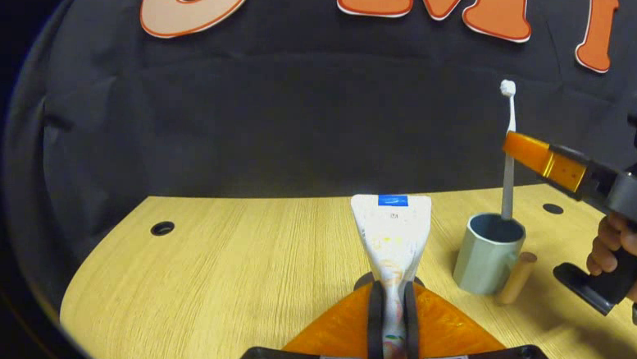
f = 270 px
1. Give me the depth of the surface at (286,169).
About 53.7 cm
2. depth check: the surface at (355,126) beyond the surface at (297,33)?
Yes
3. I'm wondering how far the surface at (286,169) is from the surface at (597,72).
About 82.9 cm
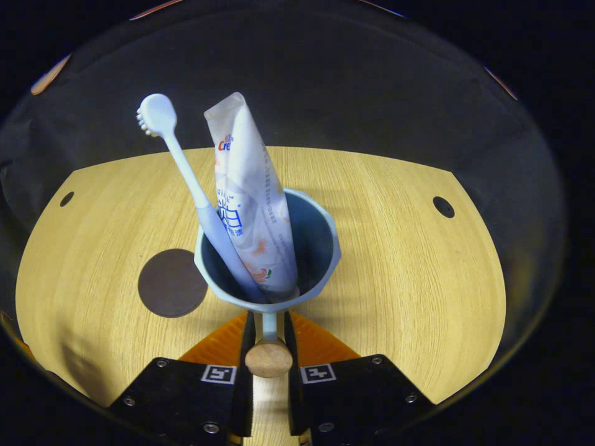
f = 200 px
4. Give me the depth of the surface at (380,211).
About 28.4 cm
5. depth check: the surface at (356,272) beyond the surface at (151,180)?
No
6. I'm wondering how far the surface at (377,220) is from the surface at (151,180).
About 37.4 cm
